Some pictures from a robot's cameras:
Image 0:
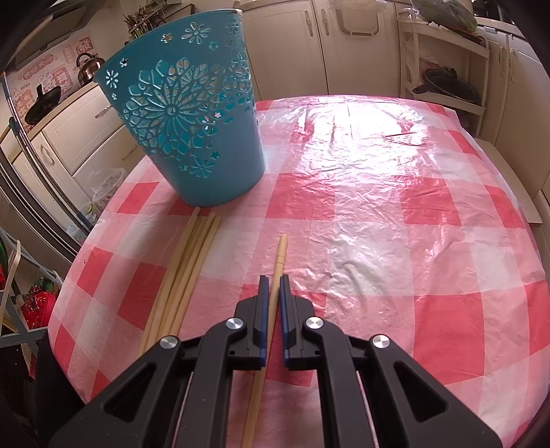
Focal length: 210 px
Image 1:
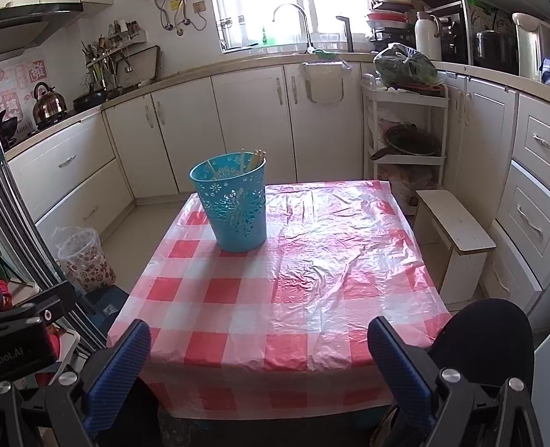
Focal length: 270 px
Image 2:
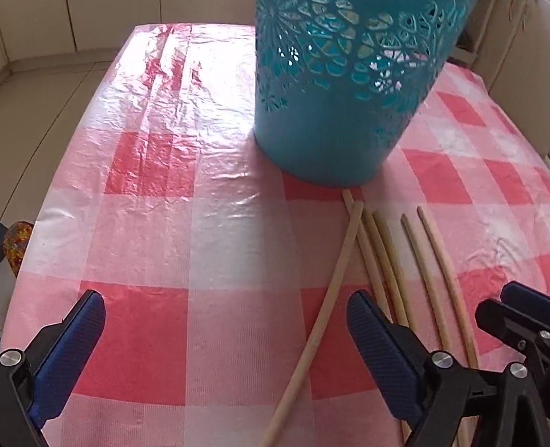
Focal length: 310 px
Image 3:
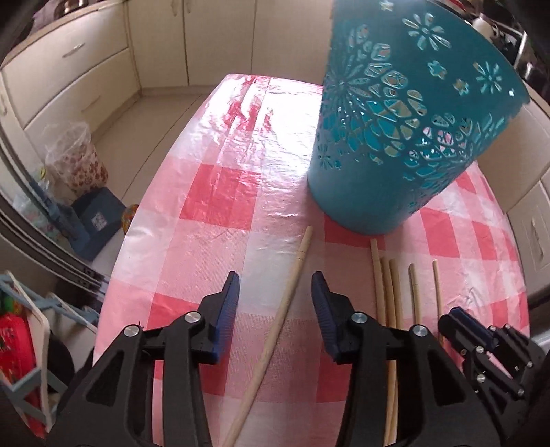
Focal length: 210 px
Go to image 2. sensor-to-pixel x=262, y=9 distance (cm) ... 13
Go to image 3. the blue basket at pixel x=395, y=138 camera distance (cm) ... 8
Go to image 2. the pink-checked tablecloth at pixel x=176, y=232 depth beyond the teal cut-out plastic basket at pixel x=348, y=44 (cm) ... 4
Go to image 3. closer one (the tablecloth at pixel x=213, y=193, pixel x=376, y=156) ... pixel x=376, y=156
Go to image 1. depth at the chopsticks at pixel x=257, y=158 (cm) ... 47
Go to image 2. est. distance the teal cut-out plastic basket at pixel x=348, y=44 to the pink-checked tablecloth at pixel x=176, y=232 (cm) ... 13
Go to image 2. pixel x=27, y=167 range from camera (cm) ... 67
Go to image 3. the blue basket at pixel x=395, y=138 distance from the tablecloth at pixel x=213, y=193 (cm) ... 13
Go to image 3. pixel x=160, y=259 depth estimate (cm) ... 13
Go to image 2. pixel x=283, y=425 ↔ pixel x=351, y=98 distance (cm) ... 15
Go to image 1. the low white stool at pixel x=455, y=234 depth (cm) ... 72
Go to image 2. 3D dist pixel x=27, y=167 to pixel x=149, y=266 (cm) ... 84
